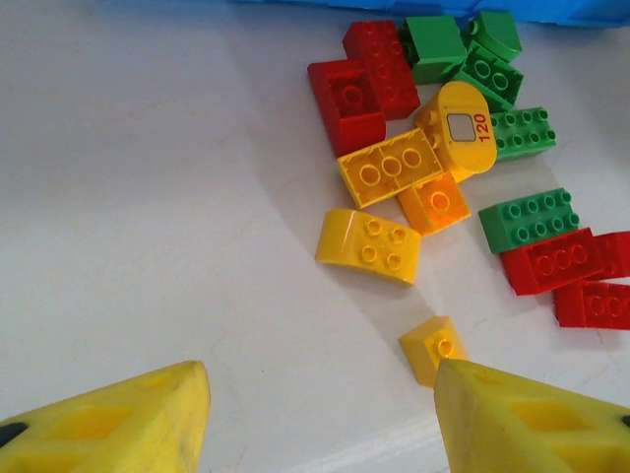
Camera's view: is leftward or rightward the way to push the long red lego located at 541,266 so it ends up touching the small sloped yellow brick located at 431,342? leftward
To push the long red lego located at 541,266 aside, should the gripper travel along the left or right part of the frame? right
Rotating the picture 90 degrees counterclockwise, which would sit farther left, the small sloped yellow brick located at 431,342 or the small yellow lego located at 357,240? the small yellow lego
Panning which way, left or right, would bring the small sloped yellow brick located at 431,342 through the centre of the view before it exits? right
